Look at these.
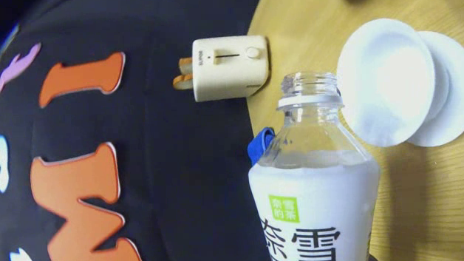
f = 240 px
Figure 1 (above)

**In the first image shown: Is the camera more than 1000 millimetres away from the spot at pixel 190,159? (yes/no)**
No

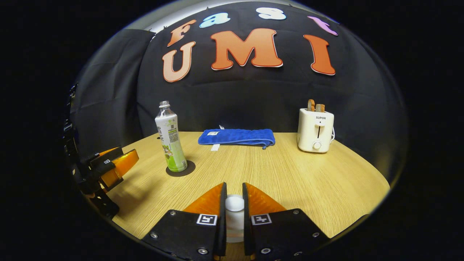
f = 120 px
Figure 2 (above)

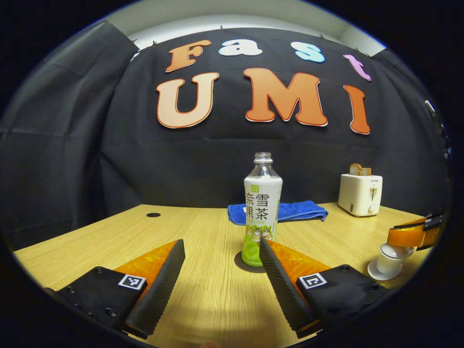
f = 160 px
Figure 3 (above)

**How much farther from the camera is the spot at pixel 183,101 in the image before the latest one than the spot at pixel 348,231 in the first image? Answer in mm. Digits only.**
563

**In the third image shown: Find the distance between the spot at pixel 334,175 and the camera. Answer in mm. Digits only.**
623

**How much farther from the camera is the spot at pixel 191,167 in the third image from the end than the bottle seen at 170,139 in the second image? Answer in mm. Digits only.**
373

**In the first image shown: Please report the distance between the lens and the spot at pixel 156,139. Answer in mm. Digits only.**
607

